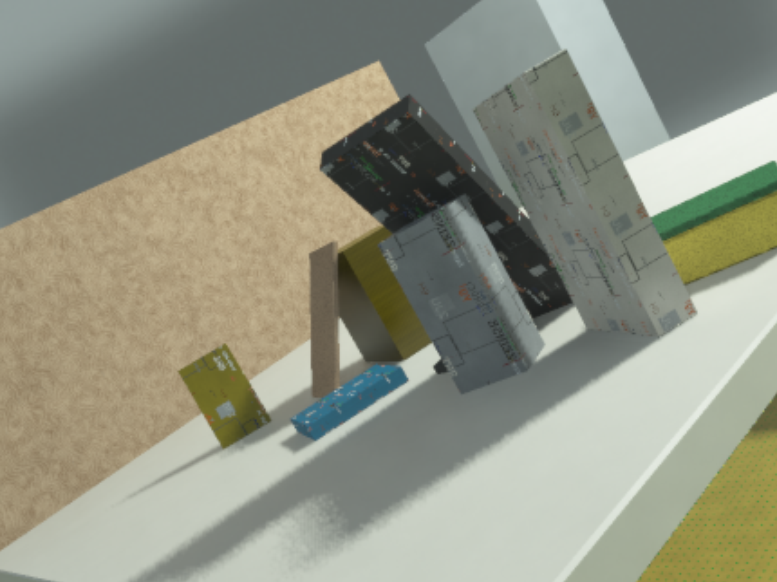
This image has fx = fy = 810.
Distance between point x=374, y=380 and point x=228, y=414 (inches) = 9.5 inches
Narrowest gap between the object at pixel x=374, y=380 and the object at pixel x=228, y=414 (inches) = 5.3 inches
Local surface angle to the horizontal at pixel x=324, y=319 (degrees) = 59°
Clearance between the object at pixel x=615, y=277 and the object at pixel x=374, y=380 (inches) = 7.5 inches
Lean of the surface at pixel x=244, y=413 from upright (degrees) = 14°
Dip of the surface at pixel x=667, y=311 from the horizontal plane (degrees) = 90°
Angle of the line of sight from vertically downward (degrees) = 84°
